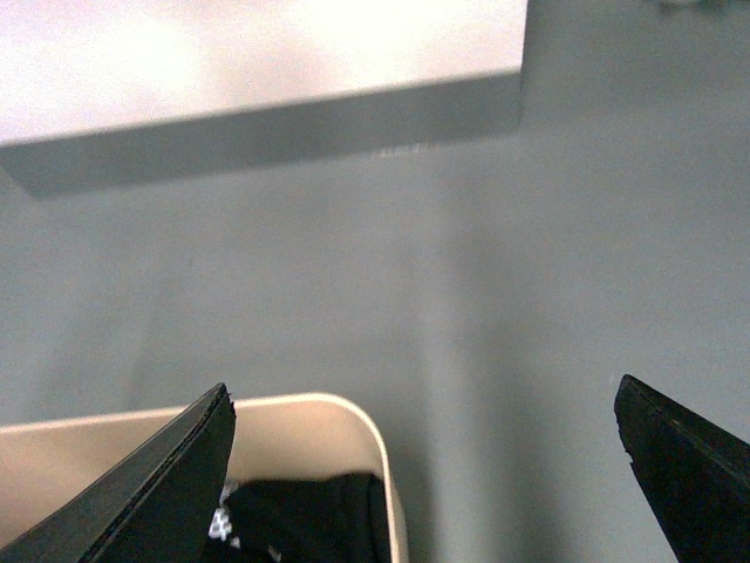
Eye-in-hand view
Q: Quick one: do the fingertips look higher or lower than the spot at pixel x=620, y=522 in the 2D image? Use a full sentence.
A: The fingertips are higher in the 2D image.
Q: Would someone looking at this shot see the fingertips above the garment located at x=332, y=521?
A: Yes.
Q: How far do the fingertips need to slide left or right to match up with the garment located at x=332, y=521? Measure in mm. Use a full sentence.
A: Measured left/right from the fingertips, the garment located at x=332, y=521 sits 48 mm to the left.
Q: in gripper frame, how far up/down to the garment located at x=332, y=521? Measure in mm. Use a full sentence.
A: The up/down move of the end effector in its own frame that lines it up with the garment located at x=332, y=521 is 329 mm down.
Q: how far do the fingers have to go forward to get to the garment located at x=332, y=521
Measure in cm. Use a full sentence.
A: Counting only the direction the gripper points, the garment located at x=332, y=521 is ahead of the jaw tips by 18.5 cm.
